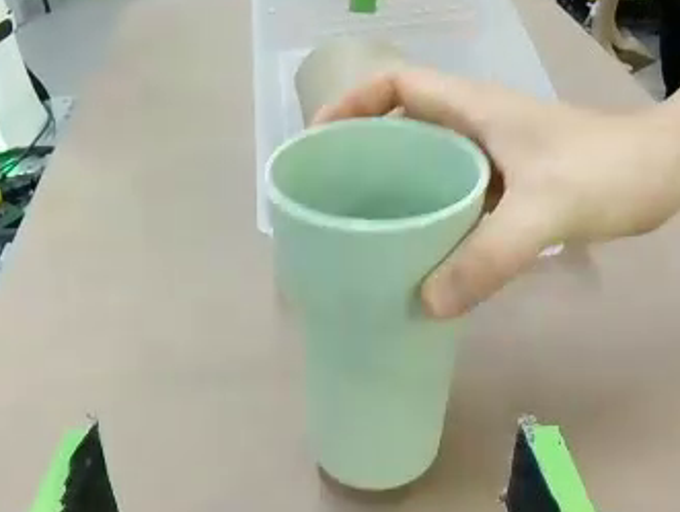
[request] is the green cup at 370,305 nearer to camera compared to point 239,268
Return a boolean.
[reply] True
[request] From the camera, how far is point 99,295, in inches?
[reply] 20.5 inches
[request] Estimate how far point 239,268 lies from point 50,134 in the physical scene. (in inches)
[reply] 24.6 inches
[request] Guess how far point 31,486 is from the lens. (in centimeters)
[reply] 38.9 centimeters
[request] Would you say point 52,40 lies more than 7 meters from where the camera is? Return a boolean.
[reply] False
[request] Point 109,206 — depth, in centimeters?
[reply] 60.9 centimeters
